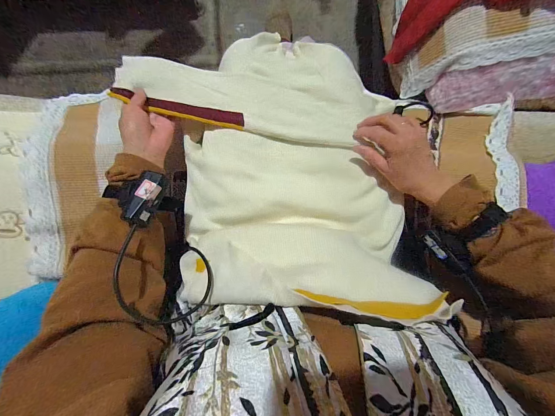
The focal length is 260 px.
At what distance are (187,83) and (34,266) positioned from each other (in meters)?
0.357

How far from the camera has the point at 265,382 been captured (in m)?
0.182

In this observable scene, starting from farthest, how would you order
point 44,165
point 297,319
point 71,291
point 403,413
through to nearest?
point 44,165 > point 71,291 > point 297,319 > point 403,413

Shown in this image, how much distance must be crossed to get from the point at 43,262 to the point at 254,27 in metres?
0.915

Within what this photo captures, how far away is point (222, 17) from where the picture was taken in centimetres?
90.1

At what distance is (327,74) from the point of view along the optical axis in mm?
441

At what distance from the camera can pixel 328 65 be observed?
1.459ft

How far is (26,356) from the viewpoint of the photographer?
252 mm

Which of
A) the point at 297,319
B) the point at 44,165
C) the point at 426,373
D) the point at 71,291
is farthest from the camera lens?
the point at 44,165

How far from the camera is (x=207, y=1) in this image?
2.933 ft

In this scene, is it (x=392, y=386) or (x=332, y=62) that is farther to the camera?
(x=332, y=62)

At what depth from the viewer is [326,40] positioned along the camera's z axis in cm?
85.9

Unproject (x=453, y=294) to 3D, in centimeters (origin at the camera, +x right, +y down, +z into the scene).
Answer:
(25.7, 12.6, 38.1)

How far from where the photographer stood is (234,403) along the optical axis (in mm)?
174

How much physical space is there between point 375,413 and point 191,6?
1.123 meters

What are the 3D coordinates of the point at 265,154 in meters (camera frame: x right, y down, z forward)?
(-0.019, -0.086, 0.424)

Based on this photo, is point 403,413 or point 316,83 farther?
point 316,83

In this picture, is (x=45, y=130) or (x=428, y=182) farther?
(x=45, y=130)

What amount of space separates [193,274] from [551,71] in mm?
633

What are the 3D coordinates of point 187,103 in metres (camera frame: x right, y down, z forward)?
(-0.145, -0.169, 0.422)

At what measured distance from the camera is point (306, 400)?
0.165 m

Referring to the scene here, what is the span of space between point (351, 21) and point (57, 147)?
92.8 centimetres

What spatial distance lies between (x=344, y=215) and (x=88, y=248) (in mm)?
356
